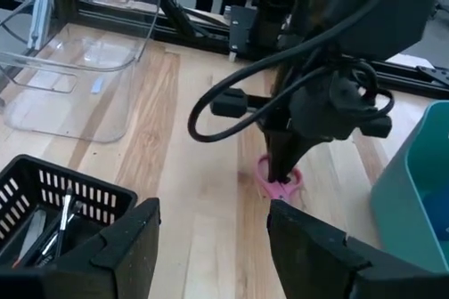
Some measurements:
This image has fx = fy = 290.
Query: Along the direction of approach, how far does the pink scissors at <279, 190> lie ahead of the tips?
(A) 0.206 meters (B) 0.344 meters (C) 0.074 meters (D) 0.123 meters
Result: A
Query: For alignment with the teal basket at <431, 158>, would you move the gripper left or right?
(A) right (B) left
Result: A
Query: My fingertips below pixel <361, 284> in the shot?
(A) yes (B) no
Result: B
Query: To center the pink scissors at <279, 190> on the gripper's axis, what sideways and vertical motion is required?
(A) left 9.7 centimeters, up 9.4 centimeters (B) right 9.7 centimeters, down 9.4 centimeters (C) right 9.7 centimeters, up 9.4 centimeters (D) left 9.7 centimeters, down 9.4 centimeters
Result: B
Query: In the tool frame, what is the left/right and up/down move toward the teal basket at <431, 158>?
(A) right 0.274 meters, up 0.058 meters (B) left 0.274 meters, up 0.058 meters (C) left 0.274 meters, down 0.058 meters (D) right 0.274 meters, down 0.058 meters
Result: D
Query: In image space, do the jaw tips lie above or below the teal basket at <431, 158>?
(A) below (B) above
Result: A
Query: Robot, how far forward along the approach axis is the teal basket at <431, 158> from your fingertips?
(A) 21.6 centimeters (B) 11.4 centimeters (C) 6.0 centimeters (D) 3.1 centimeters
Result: A
